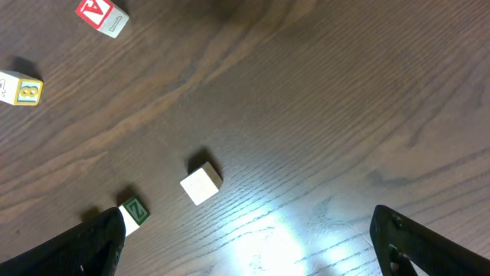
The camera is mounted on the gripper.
If the robot finishes with the cream cube at 102,14 and moves on to the block at 203,181, is its sideways motion in the image to the right or left?
(A) right (B) left
A
If someone said the camera shows the block at 203,181 on the gripper's right, would you disagree or agree?
(A) agree (B) disagree
B
